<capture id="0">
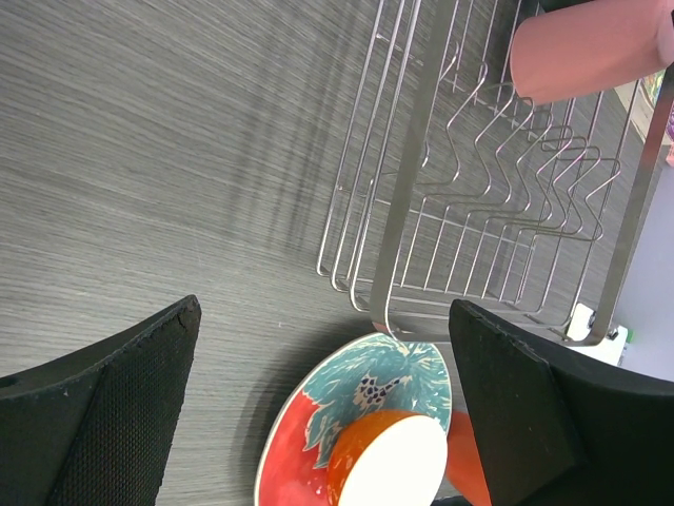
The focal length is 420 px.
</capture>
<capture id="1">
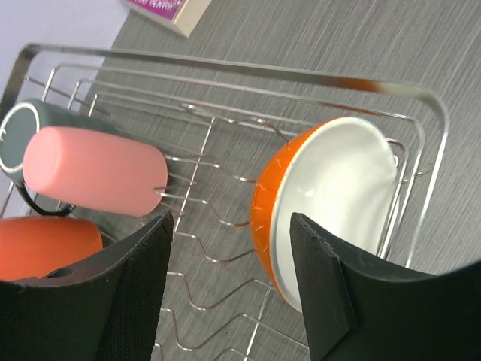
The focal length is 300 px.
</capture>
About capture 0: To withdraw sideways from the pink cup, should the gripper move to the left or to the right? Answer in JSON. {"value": "left"}
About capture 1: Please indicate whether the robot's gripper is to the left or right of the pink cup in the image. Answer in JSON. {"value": "right"}
